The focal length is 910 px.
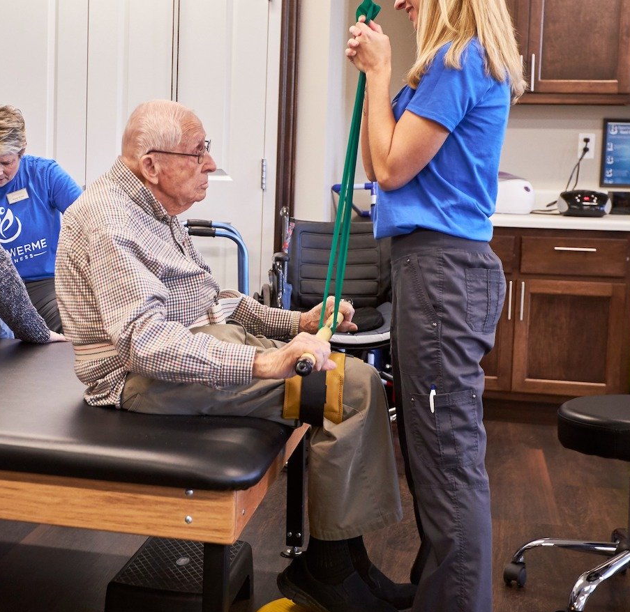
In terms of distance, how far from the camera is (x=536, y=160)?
4.34 meters

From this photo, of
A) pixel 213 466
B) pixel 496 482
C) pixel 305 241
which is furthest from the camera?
pixel 305 241

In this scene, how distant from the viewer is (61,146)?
13.3ft

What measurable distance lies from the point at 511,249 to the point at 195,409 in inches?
90.8

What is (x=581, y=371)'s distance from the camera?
384 cm

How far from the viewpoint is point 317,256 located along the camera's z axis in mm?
3655

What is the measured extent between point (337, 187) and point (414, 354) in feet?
8.35

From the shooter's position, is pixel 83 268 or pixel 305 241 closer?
pixel 83 268

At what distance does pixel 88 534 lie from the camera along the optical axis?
249 centimetres

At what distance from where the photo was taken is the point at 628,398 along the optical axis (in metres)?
2.36

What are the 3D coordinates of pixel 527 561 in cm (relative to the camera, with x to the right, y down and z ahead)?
(57, 68, 248)

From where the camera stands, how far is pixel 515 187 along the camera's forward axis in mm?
3996

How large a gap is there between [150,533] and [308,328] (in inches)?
25.9

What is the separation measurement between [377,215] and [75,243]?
1.90ft

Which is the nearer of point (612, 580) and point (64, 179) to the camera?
point (612, 580)

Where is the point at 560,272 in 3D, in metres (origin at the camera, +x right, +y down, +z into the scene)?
(1.02, -0.14, 3.79)

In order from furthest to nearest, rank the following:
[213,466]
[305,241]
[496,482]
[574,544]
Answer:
1. [305,241]
2. [496,482]
3. [574,544]
4. [213,466]

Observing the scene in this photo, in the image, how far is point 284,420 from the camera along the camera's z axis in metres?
1.84

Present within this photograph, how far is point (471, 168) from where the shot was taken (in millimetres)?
1642

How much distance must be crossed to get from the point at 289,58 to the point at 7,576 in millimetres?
2393

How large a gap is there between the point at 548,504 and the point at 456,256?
1507 mm

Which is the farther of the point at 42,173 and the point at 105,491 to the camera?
the point at 42,173

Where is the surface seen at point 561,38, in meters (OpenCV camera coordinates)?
(1.09, -1.18, 3.97)
